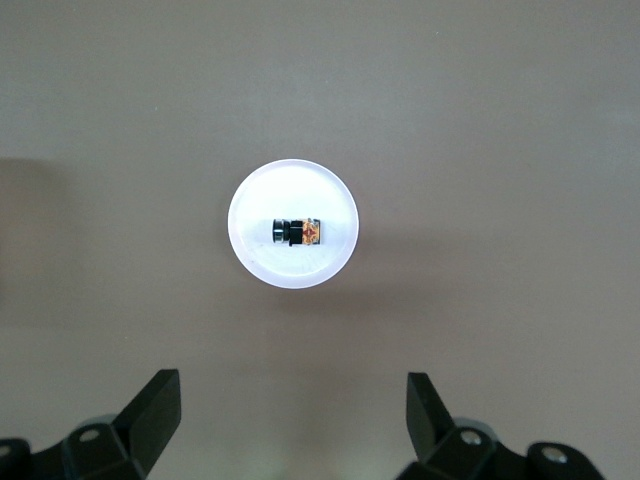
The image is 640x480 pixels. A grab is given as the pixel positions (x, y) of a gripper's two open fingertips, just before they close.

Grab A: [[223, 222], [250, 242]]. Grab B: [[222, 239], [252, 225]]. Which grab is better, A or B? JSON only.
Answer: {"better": "B", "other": "off_balance"}

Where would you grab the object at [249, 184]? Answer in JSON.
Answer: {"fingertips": [[331, 248], [352, 262]]}

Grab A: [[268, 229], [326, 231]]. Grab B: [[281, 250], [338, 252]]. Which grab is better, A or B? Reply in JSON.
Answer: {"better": "A", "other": "slips"}

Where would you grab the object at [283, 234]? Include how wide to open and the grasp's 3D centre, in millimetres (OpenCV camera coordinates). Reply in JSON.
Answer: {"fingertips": [[297, 212], [298, 249]], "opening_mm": 53, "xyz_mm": [-35, -15, 556]}

